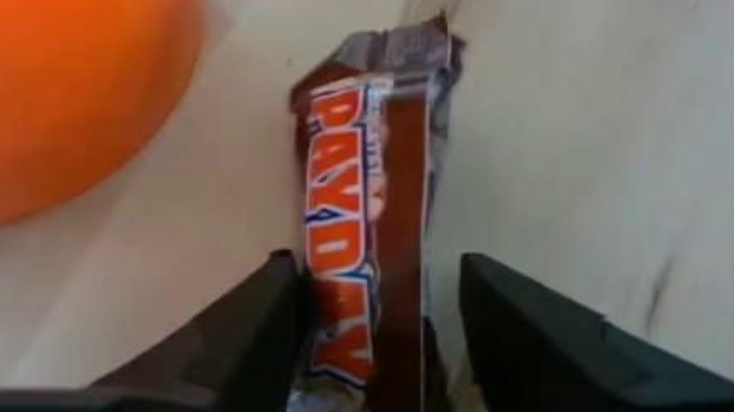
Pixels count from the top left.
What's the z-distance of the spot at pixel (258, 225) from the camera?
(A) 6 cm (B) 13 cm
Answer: (B) 13 cm
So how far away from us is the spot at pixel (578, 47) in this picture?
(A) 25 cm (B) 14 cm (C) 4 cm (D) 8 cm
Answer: (B) 14 cm
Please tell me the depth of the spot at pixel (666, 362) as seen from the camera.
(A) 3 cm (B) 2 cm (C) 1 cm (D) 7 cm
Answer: (D) 7 cm
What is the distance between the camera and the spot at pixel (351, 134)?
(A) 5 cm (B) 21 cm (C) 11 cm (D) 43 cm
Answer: (C) 11 cm
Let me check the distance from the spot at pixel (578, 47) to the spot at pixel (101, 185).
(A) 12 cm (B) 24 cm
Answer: (A) 12 cm
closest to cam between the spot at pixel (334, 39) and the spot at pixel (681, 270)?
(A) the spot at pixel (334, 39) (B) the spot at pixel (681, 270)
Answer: (B) the spot at pixel (681, 270)
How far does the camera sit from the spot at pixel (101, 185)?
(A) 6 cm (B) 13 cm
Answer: (B) 13 cm
